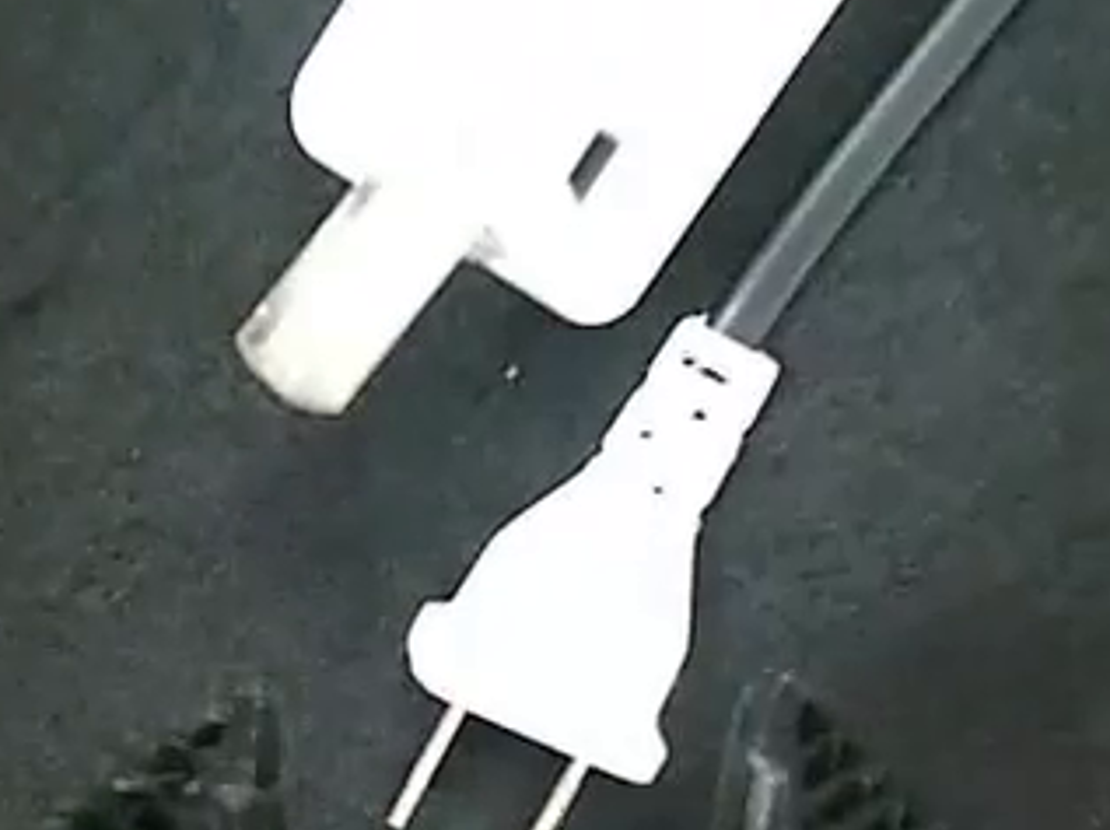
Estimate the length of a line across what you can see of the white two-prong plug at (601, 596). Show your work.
Actual span ≈ 2.0 cm
Opposite edges: (479, 561), (691, 622)
Apparent span = sqrt((691 - 479)^2 + (622 - 561)^2) = 221 px
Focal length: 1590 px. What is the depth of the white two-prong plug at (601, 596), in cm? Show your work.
Distance = focal length * actual span / apparent span = 1590 * 2.0 / 221 = 14.4 cm
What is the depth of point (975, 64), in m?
0.130
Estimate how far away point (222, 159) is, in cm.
13.1
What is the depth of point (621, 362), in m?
0.138
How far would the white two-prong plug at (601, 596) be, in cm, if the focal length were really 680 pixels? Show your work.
Distance = focal length * actual span / apparent span = 680 * 2.0 / 221 = 6.2 cm
